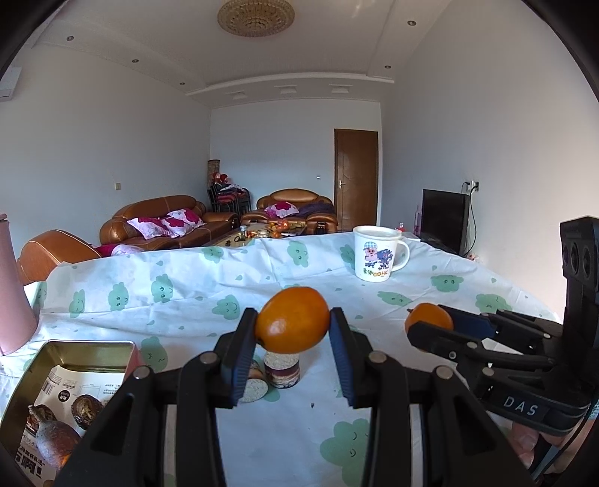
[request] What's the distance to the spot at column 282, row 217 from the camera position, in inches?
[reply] 138.3
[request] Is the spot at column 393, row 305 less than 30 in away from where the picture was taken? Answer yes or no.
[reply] Yes
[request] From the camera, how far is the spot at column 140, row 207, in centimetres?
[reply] 239.3
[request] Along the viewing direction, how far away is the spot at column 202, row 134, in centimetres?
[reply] 396.6
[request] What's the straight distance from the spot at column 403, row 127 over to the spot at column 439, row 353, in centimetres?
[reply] 356.4
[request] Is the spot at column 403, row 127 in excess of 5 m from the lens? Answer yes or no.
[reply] No
